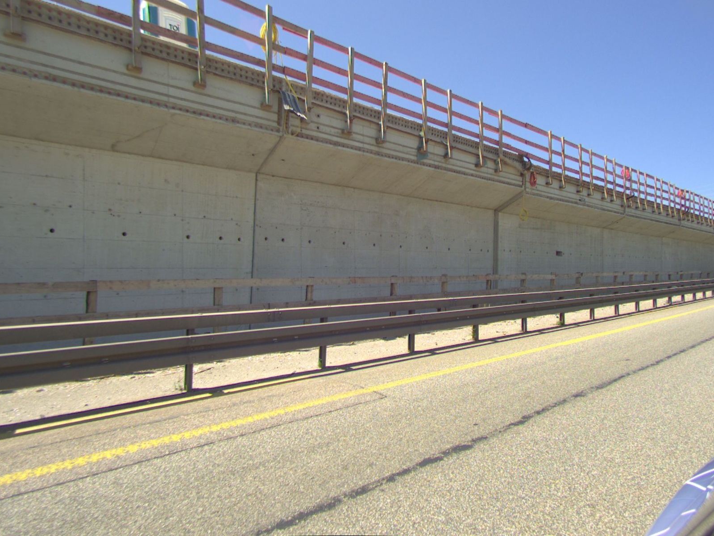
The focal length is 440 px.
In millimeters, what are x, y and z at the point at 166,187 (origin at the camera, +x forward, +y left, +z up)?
(8698, 3794, 1536)

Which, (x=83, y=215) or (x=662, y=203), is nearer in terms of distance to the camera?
(x=83, y=215)

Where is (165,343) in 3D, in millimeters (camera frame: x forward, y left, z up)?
(8648, 3777, -1426)

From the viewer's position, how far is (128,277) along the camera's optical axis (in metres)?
8.22

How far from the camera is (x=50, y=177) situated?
24.3 feet

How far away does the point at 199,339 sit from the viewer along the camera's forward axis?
29.0ft

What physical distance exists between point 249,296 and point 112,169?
365 cm

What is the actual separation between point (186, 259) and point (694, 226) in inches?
1339

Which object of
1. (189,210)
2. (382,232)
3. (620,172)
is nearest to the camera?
(189,210)

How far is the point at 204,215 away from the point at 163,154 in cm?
138

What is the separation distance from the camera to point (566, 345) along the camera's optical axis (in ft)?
28.0

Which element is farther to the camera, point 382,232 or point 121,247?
point 382,232

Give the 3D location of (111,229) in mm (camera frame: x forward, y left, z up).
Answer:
(8044, 4531, 677)

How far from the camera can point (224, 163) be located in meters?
9.40

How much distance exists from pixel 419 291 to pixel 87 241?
9.00 m

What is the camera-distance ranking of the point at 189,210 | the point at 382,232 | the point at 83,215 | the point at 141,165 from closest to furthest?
1. the point at 83,215
2. the point at 141,165
3. the point at 189,210
4. the point at 382,232

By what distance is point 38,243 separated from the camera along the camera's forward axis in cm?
730

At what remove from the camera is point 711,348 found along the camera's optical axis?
8.33 metres

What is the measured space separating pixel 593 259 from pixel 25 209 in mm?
22642

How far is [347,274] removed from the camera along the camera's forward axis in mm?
11787

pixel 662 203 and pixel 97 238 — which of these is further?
pixel 662 203

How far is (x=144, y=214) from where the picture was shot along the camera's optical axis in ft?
27.7

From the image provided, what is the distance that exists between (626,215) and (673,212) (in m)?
7.02
